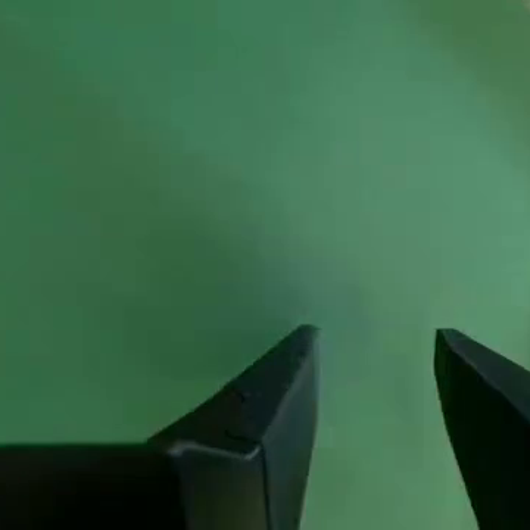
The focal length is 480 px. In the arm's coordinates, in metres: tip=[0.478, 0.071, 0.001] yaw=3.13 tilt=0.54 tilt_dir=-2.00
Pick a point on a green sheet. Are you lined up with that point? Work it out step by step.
Green sheet: pixel (177, 177)
Where the gripper would land: (372, 347)
Error right in the image ≈ -0.047 m
Error up in the image ≈ 0.038 m
Image right, in the arm's axes = (cos(yaw), sin(yaw)) = (cos(3.13), sin(3.13)) = (-1.000, 0.012)
Image up, in the arm's axes = (-sin(yaw), cos(yaw)) = (-0.012, -1.000)
Move = error right × image right + error up × image up = -0.047 × (-1.000, 0.012) + 0.038 × (-0.012, -1.000) = (0.047, -0.039) m
New position = tip + move = (0.478, 0.071) + (0.047, -0.039) = (0.525, 0.032) m
Distance to move = √(0.047² + (-0.039)²) = 0.061 m
Lined up (within 0.02 m)? 0.061 ≥ 0.02, so no
